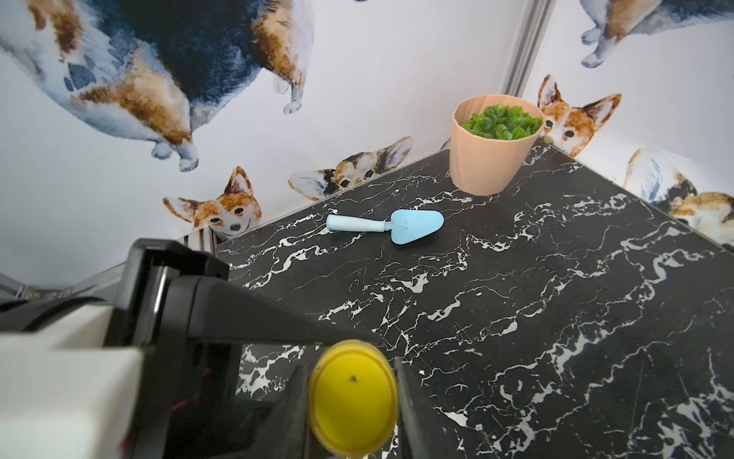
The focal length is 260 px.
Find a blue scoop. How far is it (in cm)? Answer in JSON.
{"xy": [409, 225], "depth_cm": 42.9}
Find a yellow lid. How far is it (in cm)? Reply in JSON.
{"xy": [353, 386], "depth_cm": 8.3}
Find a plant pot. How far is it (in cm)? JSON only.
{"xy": [485, 161], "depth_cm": 39.8}
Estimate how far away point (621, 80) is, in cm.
43.0
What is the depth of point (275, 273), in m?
0.416
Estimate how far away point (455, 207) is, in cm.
45.8
